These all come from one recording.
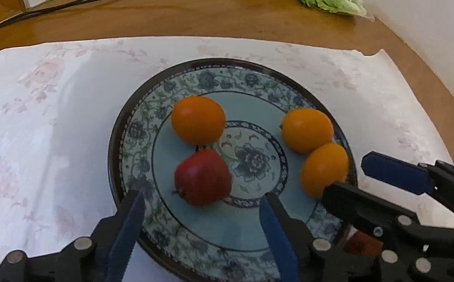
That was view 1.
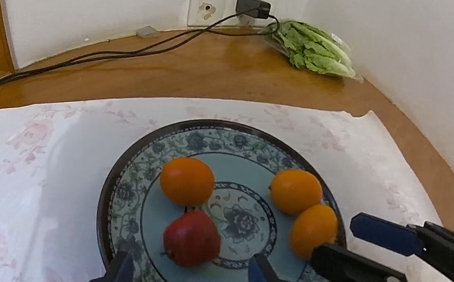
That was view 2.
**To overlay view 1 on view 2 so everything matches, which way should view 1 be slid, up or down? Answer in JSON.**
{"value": "down"}

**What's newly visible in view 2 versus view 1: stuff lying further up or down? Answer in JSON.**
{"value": "up"}

